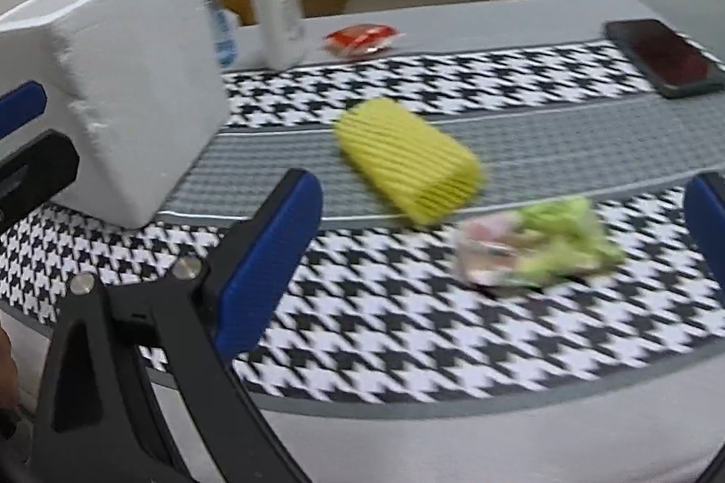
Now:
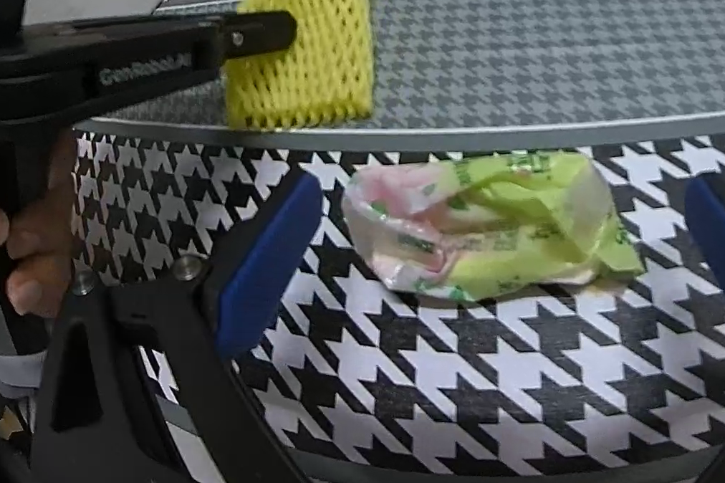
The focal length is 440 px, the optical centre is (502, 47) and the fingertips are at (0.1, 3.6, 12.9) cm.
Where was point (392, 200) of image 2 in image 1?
[485, 233]
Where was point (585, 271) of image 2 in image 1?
[594, 261]
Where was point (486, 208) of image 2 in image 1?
[535, 231]
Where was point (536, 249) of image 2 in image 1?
[567, 247]
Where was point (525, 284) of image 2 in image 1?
[562, 270]
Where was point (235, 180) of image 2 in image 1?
[347, 250]
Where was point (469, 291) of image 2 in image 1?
[531, 279]
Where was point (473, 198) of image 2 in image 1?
[529, 225]
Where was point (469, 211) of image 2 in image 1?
[526, 234]
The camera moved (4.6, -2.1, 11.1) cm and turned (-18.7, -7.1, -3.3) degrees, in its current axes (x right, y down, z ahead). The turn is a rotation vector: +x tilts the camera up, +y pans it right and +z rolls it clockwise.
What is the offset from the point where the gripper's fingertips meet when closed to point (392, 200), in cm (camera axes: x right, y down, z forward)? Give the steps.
Same point in image 1: (485, 233)
Lens distortion: small
Corrected for the turn = (485, 233) rotated by (18.7, 7.1, 3.3) degrees = (533, 80)
Parallax in x = 533 - 392 = 141 px
Pixels from centre = 533 - 502 = 31 px
Depth = (focal length · move right - pixels from centre · move ahead) / parallax = (440 · 4.6 - 31 · 11.1) / 141 = (2024 - 344.1) / 141 = 1679.9 / 141 = 11.9 cm
Right of the camera ≈ -3.2 cm
Down from the camera ≈ 4.4 cm
Offset = (right, down, depth) - fingertips = (-3.2, 4.4, 11.9) - (0.1, 3.6, 12.9) = (-3.3, 0.8, -1.0) cm
Would closing now pinch that exact spot? maybe
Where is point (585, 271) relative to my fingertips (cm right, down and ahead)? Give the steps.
Same point in image 1: (594, 261)
Lens distortion: too large to triangulate
Depth by eye ≈ 11.1 cm
Right of the camera ≈ 2.4 cm
Down from the camera ≈ 6.3 cm
Offset = (right, down, depth) - fingertips = (2.4, 6.3, 11.1) - (0.1, 3.6, 12.9) = (2.3, 2.7, -1.8) cm
Would closing now pinch that exact spot? no
